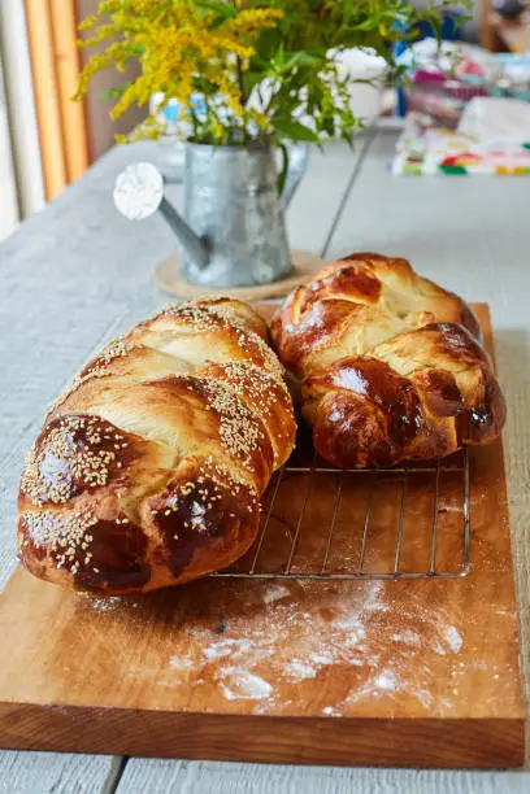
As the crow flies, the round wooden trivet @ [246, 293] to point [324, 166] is 0.7 metres.
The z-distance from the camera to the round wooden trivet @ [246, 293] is 1.6 metres.
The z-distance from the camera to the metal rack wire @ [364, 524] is 1.2 metres.
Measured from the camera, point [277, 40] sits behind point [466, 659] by 0.5 metres.
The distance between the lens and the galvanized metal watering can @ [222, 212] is 1.6 metres.
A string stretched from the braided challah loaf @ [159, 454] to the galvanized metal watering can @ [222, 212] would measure 0.6 metres.
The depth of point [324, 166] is 2.3 metres.
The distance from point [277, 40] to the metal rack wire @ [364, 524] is 0.6 metres.
